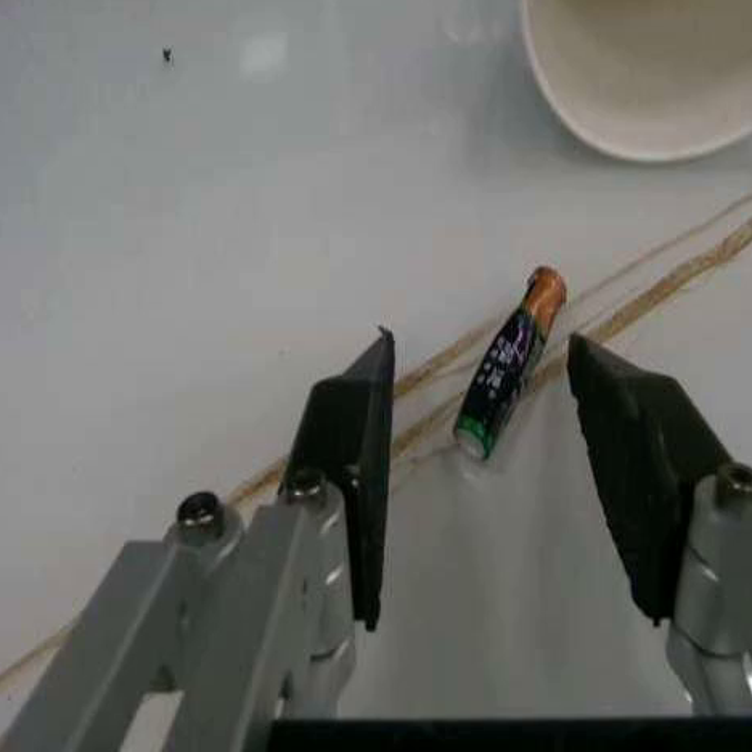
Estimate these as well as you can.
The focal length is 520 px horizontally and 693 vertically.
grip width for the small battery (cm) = 1.3
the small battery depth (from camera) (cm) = 13.0
